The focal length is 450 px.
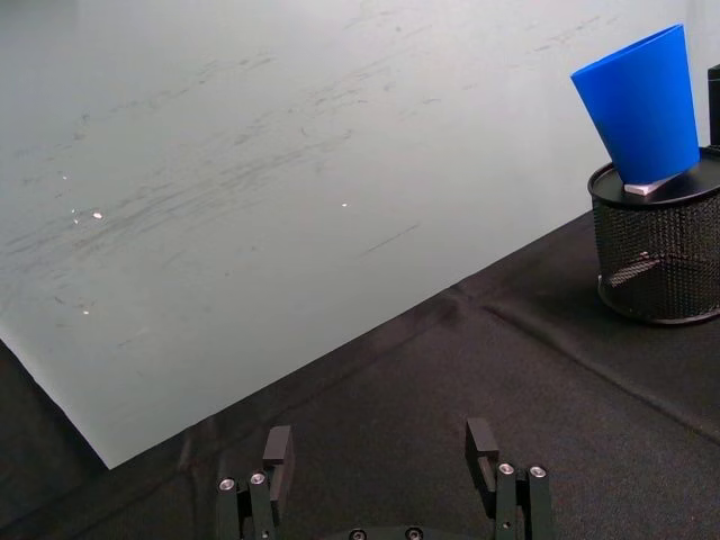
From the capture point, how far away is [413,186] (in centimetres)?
73.9

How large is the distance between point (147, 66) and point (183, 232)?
222mm

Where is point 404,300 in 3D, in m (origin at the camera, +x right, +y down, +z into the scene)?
(0.077, 0.068, 0.800)

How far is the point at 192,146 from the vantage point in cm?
61.0

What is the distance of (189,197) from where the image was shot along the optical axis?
62.8cm

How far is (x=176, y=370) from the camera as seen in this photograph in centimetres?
69.4

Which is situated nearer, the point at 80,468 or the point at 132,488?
the point at 132,488

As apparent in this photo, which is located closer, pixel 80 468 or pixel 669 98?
pixel 669 98

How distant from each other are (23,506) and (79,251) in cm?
32.0

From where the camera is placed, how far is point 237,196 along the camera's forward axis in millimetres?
649

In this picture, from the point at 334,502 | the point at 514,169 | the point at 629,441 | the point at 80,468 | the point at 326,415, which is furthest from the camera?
the point at 514,169

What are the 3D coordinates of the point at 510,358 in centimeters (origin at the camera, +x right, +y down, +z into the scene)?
(11.4, 7.3, 33.9)

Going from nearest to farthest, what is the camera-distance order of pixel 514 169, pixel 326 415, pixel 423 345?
pixel 326 415 → pixel 423 345 → pixel 514 169

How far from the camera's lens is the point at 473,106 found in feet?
2.40

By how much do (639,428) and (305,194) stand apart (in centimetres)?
53.5

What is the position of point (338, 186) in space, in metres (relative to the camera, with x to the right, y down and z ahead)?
(-0.037, -0.120, 0.696)

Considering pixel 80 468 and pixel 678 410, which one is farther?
pixel 80 468

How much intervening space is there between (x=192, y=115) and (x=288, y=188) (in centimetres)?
16.4

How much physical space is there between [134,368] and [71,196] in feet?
0.88

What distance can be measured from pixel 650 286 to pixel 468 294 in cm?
16.4

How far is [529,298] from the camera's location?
0.39 metres

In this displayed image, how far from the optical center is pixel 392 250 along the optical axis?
76.1 centimetres

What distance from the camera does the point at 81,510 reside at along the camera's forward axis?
368mm
